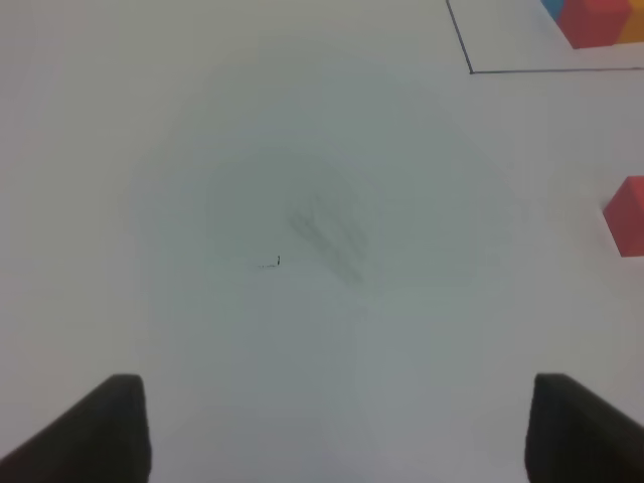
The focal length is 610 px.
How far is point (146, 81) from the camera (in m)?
0.49
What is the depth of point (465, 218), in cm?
42.7
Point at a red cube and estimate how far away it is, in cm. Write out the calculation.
Position in the image: (625, 210)
Endpoints: (623, 181), (623, 256)
Size in pixels = 256 - 181 = 75 px
True size: about 5.1 cm
Depth = focal length * true size / size in pixels = 610 * 5.1 / 75 = 41.5 cm
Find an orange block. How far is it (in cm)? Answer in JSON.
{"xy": [634, 29], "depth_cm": 53.2}
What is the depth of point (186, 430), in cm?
33.6
